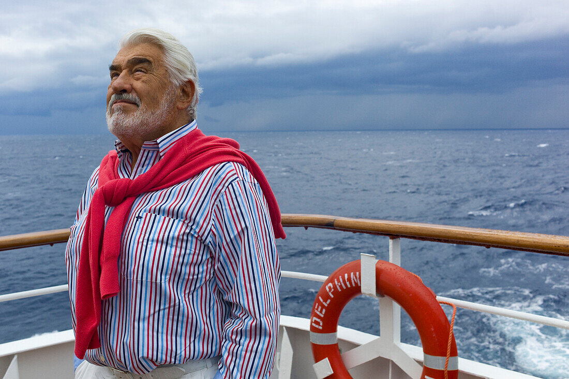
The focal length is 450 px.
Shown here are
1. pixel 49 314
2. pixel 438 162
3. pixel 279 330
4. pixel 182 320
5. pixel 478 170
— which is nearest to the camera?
pixel 182 320

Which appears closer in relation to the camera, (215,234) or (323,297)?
(215,234)

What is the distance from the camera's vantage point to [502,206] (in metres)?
19.1

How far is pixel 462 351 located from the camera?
6.96 meters

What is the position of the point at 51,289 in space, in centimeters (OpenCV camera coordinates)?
(-80, 34, 153)

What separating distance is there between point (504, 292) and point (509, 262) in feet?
8.38

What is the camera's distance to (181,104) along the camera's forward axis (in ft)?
3.01

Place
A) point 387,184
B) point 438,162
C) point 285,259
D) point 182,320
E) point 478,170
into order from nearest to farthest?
point 182,320 < point 285,259 < point 387,184 < point 478,170 < point 438,162

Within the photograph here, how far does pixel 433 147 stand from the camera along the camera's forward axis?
184 feet

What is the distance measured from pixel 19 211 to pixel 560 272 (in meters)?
19.6

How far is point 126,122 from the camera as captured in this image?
0.88 meters

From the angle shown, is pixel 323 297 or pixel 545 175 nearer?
pixel 323 297

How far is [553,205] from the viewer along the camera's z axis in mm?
19156

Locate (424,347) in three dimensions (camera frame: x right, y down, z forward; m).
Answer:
(0.40, 0.45, 1.27)

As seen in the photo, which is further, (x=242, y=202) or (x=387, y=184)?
(x=387, y=184)

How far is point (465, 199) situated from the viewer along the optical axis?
2162 centimetres

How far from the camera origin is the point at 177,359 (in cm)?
81

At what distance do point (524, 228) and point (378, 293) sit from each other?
1619cm

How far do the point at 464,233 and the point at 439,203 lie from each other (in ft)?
65.7

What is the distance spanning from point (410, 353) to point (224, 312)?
31.5 inches

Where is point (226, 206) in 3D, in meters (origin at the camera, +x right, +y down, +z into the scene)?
(-0.11, 0.03, 0.81)

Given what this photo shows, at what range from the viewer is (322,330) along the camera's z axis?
4.76 ft

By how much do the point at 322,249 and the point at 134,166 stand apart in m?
11.4
